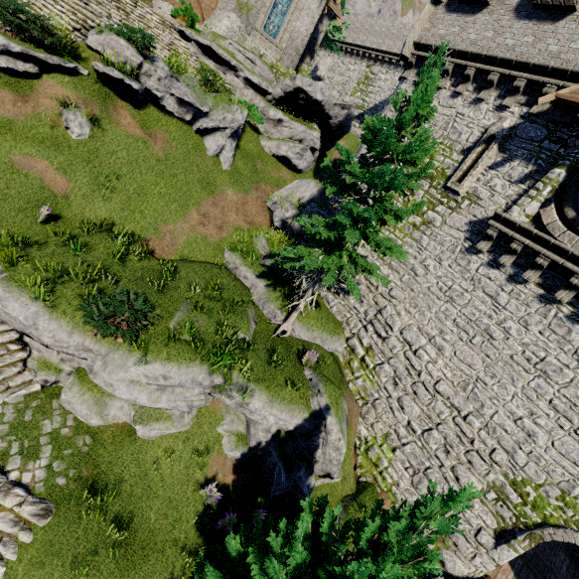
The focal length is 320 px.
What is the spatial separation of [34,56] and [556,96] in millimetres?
17419

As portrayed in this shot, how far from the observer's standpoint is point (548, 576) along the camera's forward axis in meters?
13.1

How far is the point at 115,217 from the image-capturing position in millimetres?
12875

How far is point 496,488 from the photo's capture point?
1074cm

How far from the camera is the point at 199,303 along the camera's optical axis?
1157 cm

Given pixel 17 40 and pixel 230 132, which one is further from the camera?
pixel 230 132

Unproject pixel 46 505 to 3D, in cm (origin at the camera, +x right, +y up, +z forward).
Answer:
(-594, -524, 771)

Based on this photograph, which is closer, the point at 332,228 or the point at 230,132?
the point at 332,228

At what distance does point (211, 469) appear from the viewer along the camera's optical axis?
32.9 ft

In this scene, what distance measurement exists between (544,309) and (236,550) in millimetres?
10955

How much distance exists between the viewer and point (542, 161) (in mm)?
10538

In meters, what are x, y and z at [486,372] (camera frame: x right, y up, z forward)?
(6.68, -2.82, 11.20)

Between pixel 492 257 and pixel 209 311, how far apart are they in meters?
10.3

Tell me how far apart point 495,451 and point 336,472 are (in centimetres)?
520

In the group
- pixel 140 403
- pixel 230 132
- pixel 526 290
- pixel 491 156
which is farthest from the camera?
pixel 230 132

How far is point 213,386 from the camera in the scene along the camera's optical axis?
32.9ft

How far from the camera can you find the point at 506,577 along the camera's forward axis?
11.2m

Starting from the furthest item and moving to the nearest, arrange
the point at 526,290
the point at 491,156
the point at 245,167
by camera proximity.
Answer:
the point at 245,167, the point at 491,156, the point at 526,290

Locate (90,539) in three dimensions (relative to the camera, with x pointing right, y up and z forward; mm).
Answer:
(-4732, -5934, 7587)

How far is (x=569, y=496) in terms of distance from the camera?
9.51 meters

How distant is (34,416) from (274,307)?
8.79 m

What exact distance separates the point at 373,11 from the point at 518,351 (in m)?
79.6

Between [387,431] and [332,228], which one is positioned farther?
[387,431]
